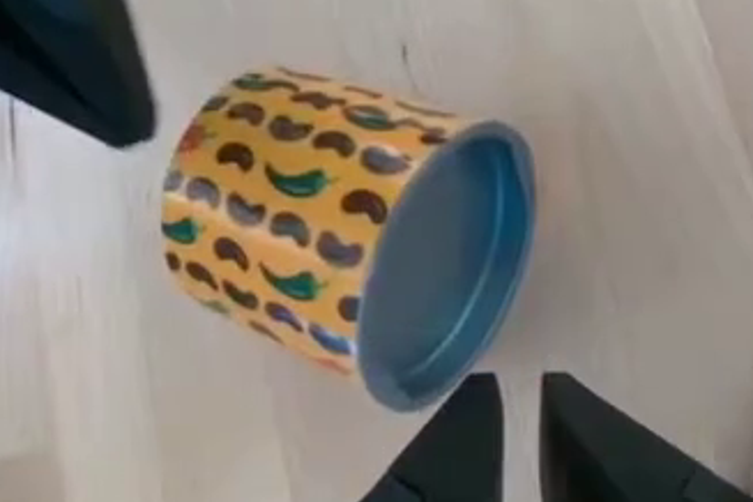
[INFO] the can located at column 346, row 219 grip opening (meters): 0.055
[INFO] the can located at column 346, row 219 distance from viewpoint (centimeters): 13.5
